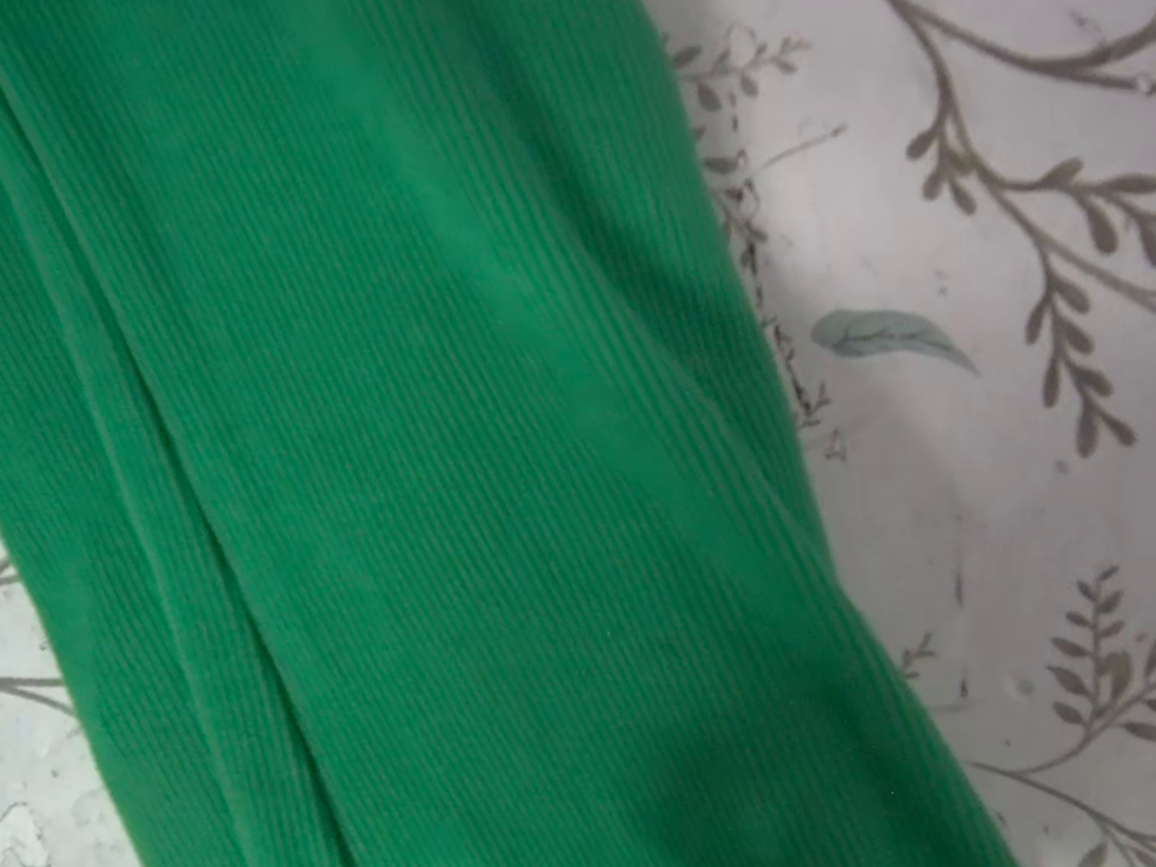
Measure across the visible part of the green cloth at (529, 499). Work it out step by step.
Physical size ~ 13.1 cm
Edge pixels: (75, 700), (779, 390)
Size in pixels = sqrt((779 - 75)**2 + (700 - 390)**2) = 769 px
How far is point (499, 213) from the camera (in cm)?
11.3
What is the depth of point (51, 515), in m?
0.14
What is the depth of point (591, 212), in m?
0.12
